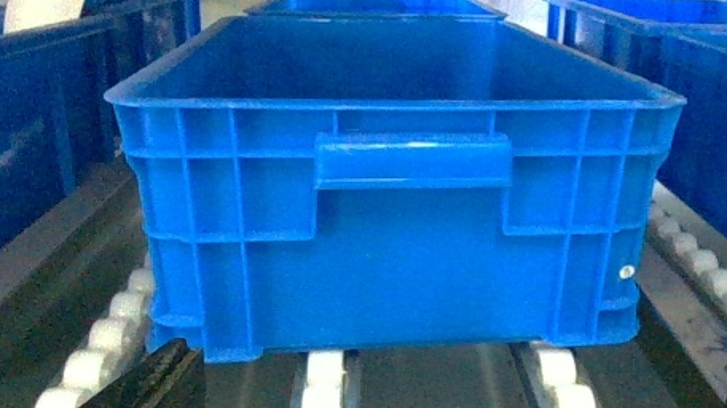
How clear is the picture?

Grainy and a little soft

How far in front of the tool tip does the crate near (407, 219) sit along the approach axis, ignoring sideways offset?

Close to 23.2 cm.

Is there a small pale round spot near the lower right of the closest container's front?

Yes, there is a small pale round spot there.

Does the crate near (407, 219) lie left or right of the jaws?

My answer: left.

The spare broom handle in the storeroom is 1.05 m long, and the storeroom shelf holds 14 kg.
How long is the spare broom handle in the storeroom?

The spare broom handle is 1.05 m long.

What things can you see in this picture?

Plastic bins, white rollers, metal rails

